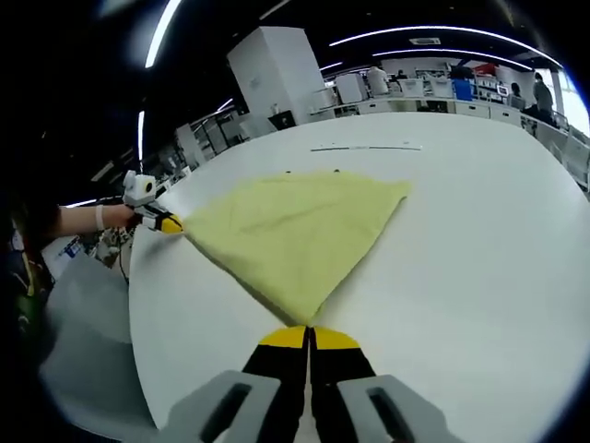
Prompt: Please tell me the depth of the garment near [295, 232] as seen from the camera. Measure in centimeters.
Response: I'd estimate 20.2 cm.

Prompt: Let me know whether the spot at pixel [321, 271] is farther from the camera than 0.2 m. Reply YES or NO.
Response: NO

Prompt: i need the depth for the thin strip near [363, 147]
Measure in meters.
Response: Roughly 0.401 m.

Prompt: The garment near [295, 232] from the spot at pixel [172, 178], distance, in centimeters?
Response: Estimated: 571.9 cm.

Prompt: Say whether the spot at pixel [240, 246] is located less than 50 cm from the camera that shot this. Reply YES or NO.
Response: YES

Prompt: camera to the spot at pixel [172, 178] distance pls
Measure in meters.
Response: 4.310 m.

